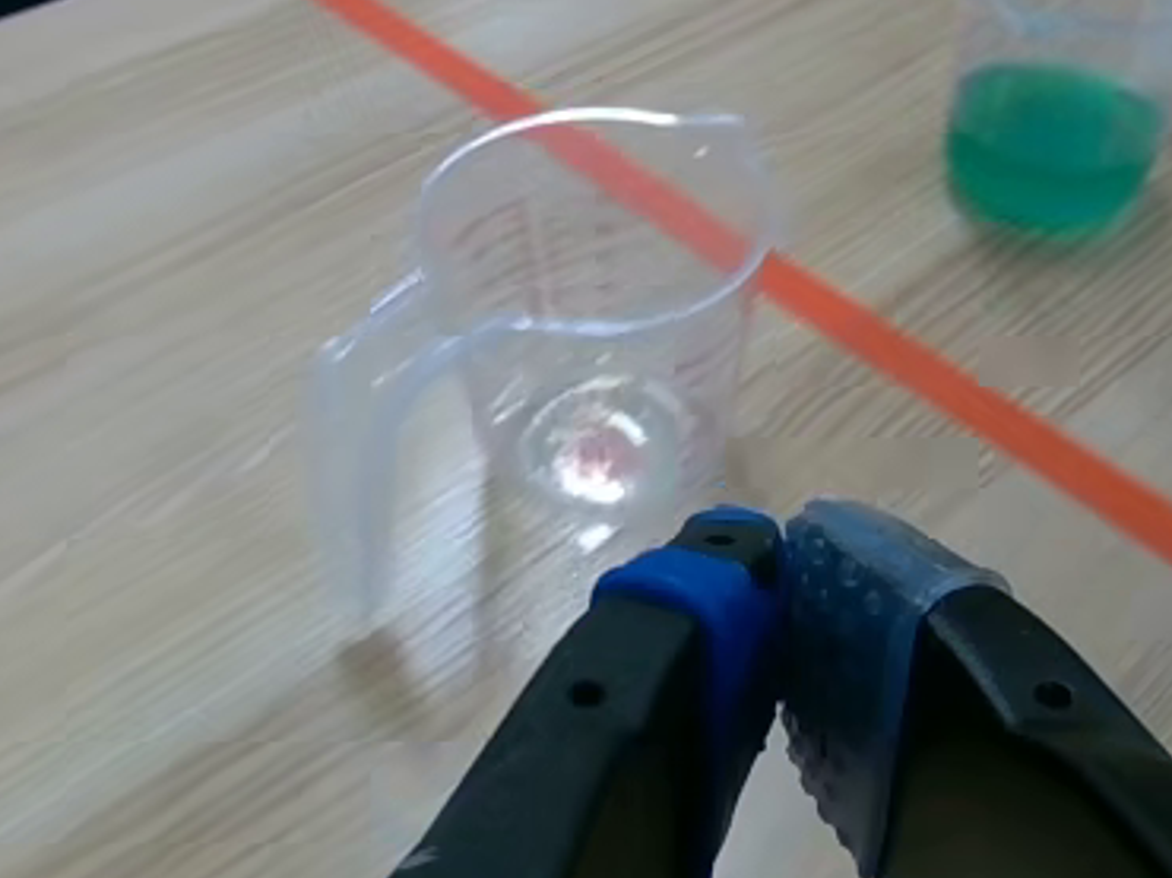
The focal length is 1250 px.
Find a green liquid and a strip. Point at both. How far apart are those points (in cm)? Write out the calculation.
Green liquid: at (1050, 147), depth ≈ 42.1 cm
Strip: at (1037, 442), depth ≈ 38.0 cm
Difference in the image plane ≈ 10.4 cm
Depth difference = 42.1 - 38.0 = 4.1 cm
Distance = √(difference in the image plane² + depth difference²) = √(10.4² + 4.1²) = 11.2 cm
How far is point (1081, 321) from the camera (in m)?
0.417
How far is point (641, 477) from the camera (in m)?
0.346
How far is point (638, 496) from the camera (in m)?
0.352
